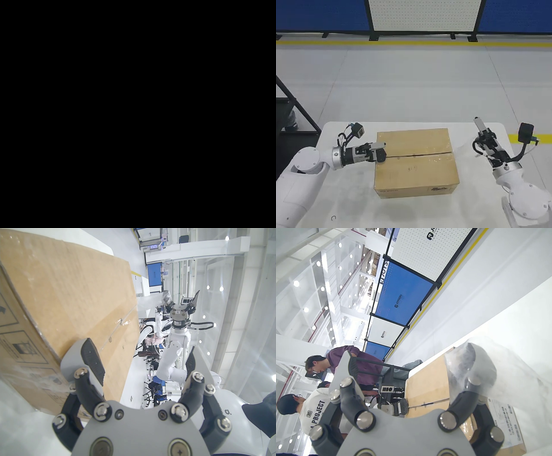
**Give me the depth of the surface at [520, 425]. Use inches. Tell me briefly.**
About 9.6 inches from the camera.

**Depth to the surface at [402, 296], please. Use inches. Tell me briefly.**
Maybe 92.0 inches.

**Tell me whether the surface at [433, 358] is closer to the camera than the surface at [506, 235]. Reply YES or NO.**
YES

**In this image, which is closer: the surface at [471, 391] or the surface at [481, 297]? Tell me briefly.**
Looks like the surface at [471, 391].

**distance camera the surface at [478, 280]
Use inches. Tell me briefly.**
It's about 52.8 inches away.

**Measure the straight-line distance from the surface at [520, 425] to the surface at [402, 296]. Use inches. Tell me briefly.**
It's about 95.7 inches.

